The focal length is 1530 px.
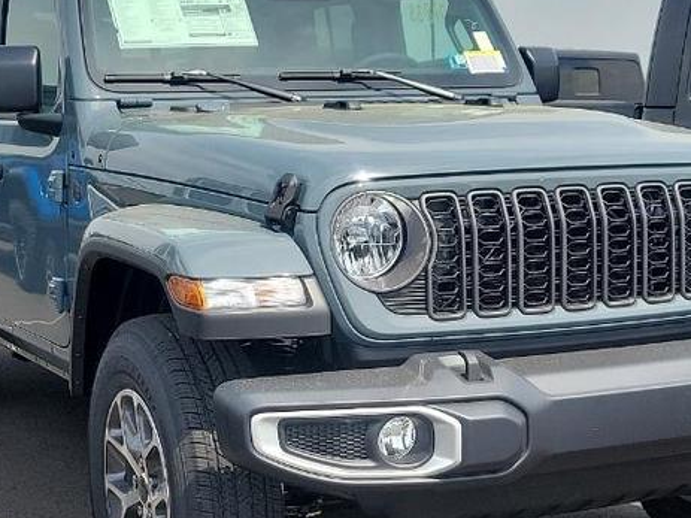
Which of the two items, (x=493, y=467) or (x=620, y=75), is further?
(x=620, y=75)

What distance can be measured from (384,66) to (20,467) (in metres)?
2.27

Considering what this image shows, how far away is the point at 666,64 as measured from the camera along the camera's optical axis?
823 centimetres

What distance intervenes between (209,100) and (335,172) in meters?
1.40

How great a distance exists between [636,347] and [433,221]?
0.63 meters

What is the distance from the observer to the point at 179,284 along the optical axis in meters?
3.78

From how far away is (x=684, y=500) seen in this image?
16.3 feet

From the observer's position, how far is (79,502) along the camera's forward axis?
5.77 meters

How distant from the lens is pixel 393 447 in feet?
11.9

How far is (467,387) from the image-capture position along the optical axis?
3636 mm

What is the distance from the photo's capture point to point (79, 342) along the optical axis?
471 centimetres

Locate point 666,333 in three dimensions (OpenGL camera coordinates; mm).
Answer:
(878, -204, -4196)

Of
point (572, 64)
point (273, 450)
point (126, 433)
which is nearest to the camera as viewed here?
point (273, 450)

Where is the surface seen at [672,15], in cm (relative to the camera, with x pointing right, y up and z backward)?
(175, 130, -825)

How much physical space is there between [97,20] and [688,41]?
389cm

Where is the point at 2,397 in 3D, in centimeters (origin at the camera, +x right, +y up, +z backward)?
(-173, -70, -774)

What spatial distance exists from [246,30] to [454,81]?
30.9 inches

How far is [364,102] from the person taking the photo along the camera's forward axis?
524 centimetres

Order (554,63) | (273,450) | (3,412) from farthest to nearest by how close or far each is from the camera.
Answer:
(3,412) > (554,63) > (273,450)

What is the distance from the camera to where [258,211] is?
13.3ft

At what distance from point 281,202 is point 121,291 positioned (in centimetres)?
97

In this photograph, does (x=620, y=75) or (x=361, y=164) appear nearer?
(x=361, y=164)
